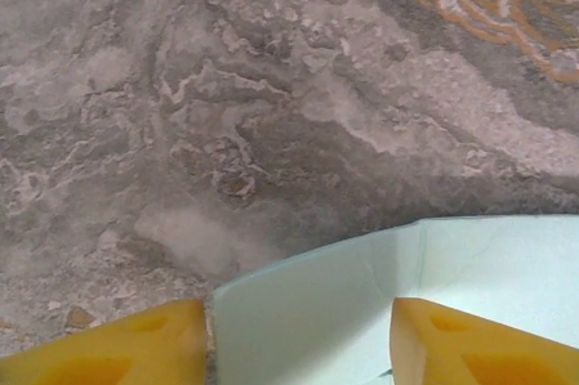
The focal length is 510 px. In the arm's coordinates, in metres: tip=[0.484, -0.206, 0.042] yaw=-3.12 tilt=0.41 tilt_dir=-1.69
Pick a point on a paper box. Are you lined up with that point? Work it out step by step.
Paper box: pixel (297, 305)
Spot straight below the gripper: (295, 318)
Offset right in the picture ≈ 0.000 m
Offset up in the picture ≈ 0.003 m
Picture right, in the arm's axes = (cos(yaw), sin(yaw)) = (cos(-3.12), sin(-3.12)) = (-1.000, -0.022)
Picture up, in the arm's axes = (-sin(yaw), cos(yaw)) = (0.022, -1.000)
Move = offset right * picture right + offset up * picture up = 0.000 * (-1.000, -0.022) + 0.003 * (0.022, -1.000) = (0.000, -0.003) m
Goal = tip + move = (0.484, -0.206) + (0.000, -0.003) = (0.484, -0.209) m
Distance to move = sqrt(0.000^2 + (-0.003)^2) = 0.003 m
Lined up (within 0.02 m)? 0.003 < 0.02, so yes
